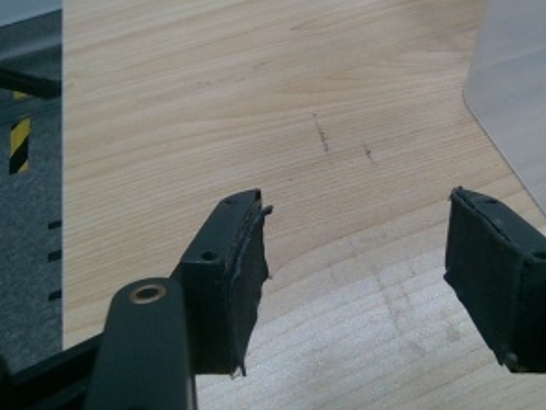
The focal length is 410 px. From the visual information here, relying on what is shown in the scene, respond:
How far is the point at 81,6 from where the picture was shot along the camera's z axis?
15.32 inches

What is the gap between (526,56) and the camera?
0.198 m

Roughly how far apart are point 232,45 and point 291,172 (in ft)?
0.527

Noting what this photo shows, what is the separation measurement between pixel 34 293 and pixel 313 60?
34.76 inches

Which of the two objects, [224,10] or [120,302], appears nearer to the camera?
[120,302]

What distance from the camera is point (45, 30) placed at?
131.5 centimetres

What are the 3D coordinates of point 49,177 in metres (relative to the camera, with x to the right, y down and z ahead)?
(-0.604, -0.074, 1.163)

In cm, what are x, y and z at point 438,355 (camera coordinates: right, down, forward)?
(7.8, 7.1, 18.4)

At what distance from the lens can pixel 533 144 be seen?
21.6 cm

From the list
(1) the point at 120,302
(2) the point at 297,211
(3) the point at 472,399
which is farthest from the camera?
(2) the point at 297,211

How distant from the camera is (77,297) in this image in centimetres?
20.2

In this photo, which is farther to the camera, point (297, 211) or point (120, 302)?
point (297, 211)

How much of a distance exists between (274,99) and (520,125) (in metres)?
0.170

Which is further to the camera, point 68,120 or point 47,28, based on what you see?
point 47,28

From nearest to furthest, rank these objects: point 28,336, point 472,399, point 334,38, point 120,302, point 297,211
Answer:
1. point 120,302
2. point 472,399
3. point 297,211
4. point 334,38
5. point 28,336

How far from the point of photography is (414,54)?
1.149 feet

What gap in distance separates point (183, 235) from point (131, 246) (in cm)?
2.7

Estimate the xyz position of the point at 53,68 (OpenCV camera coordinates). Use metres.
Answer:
(-0.691, -0.435, 1.344)

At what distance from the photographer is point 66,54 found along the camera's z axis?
1.103 ft

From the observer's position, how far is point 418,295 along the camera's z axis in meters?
0.204

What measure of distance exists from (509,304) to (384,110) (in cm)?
25.1

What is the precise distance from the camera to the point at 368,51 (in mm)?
357

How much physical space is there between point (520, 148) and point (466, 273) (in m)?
0.182
